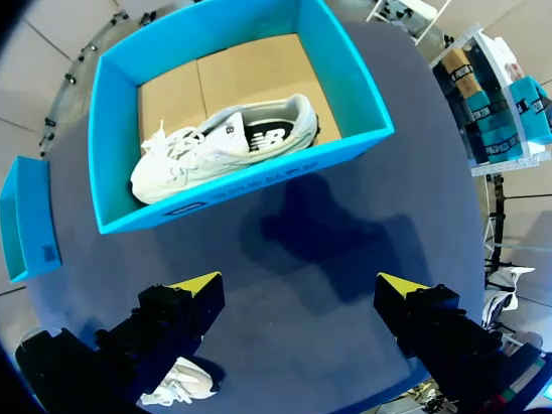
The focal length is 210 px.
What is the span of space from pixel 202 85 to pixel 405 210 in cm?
44.3

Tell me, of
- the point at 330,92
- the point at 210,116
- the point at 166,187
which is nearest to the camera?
the point at 166,187

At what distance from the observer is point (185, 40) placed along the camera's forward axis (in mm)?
267

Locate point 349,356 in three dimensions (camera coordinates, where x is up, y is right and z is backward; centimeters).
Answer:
(-30.9, 13.9, -33.8)

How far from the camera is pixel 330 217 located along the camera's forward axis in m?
0.34

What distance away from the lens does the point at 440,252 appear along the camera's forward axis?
13.37 inches

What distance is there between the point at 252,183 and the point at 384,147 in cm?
25.0

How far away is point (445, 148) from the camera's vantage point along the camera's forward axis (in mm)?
340

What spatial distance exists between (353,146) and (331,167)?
12.5cm

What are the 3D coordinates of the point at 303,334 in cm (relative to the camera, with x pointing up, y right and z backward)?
(-23.6, 4.4, -33.7)

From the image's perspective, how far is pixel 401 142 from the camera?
338 mm

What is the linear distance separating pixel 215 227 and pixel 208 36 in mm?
343

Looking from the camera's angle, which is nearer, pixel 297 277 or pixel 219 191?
pixel 219 191

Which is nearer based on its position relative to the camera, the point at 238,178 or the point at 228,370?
the point at 238,178

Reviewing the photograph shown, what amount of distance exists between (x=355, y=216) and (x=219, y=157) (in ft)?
0.77

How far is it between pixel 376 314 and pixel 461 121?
127.8 cm

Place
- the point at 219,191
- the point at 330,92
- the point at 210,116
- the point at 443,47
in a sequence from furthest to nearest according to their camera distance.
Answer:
1. the point at 443,47
2. the point at 210,116
3. the point at 330,92
4. the point at 219,191

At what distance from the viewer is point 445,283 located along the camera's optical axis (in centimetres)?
34.1

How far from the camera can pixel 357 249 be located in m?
0.34

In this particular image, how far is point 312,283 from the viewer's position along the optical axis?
1.106 ft

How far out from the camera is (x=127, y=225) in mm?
208

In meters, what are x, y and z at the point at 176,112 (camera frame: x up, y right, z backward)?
(0.169, -0.186, -0.331)
